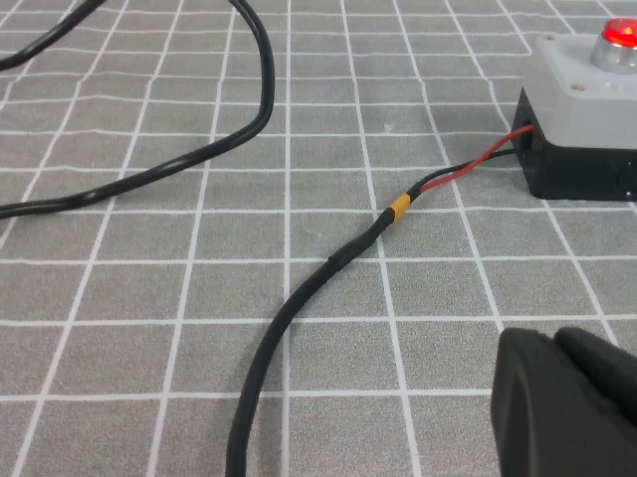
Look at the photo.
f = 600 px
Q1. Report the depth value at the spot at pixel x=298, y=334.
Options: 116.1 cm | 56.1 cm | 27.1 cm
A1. 27.1 cm

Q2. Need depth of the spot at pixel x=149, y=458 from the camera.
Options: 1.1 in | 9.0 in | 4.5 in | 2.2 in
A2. 9.0 in

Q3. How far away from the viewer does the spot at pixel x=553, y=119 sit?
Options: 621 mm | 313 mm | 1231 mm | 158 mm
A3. 313 mm

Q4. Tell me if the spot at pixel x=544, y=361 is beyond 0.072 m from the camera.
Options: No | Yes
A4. Yes

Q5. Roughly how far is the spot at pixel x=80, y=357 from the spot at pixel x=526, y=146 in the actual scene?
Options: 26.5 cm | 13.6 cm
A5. 26.5 cm

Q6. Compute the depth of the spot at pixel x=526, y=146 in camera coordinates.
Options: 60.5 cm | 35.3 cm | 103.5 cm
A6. 35.3 cm

